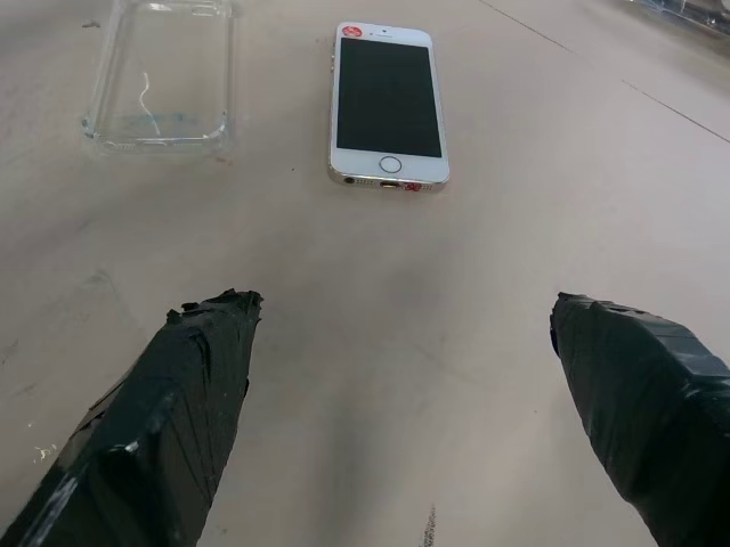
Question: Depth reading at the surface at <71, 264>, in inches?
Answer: 6.3 inches

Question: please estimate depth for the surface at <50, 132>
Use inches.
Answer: 7.7 inches

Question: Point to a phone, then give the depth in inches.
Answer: <387, 103>, 8.9 inches

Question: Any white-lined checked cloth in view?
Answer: no

